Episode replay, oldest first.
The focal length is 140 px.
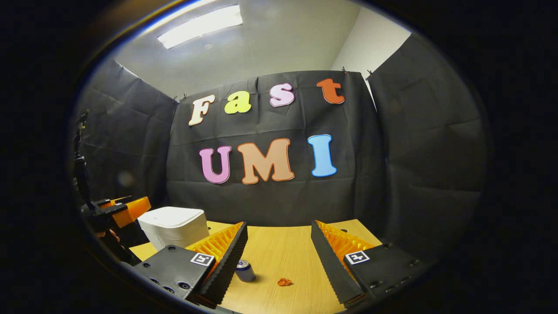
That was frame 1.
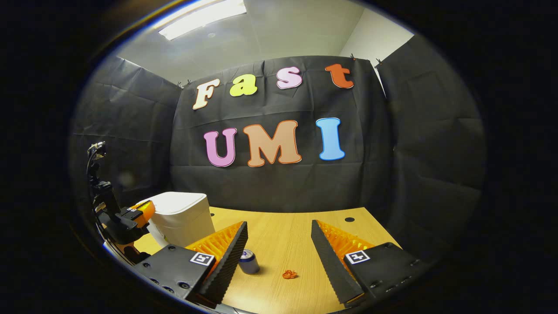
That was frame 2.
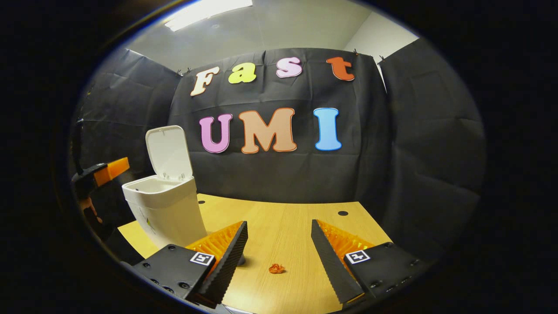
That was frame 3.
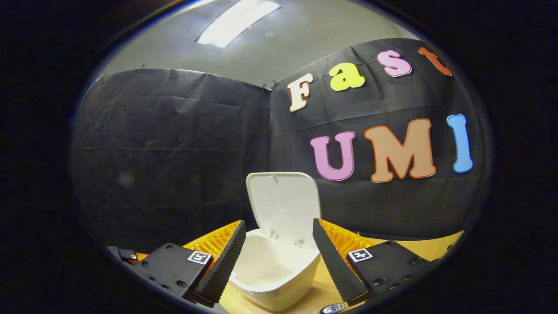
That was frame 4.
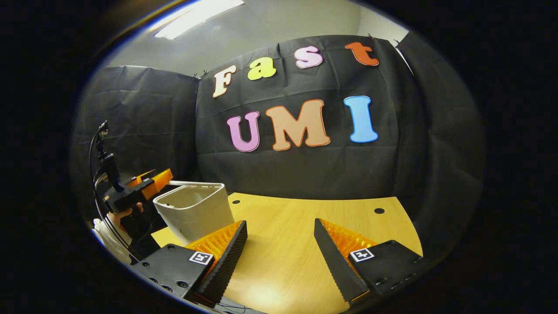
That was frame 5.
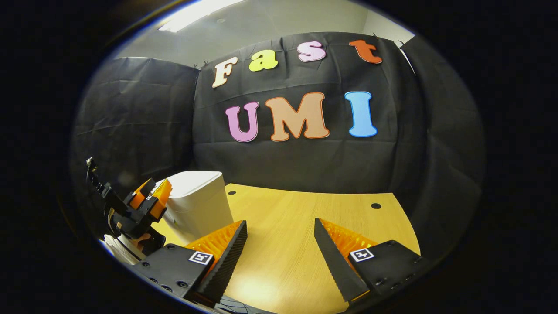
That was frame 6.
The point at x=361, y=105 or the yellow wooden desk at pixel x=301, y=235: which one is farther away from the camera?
point at x=361, y=105

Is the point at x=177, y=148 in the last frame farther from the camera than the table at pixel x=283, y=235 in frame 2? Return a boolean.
True

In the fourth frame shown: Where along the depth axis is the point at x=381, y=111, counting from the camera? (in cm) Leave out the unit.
50.6

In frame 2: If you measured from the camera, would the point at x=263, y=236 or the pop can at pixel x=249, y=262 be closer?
pop can at pixel x=249, y=262

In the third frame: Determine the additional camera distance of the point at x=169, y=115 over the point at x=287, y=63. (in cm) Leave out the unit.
23.4

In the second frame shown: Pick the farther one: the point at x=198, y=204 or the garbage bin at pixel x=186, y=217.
point at x=198, y=204

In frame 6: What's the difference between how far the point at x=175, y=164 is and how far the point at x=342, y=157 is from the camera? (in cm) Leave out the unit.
33.6

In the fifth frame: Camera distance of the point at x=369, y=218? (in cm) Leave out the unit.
46.7

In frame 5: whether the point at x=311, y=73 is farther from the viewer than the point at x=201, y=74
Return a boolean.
False

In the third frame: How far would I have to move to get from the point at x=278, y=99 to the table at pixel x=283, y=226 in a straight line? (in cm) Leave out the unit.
83.0

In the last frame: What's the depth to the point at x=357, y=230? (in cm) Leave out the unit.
39.5

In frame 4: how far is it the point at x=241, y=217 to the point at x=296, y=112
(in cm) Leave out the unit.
104.5

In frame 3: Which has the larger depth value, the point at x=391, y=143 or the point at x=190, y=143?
point at x=190, y=143

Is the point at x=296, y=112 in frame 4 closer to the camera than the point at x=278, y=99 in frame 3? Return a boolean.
False

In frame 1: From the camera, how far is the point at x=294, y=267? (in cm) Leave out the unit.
40.8

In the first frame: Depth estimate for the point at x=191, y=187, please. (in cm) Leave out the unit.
100.0

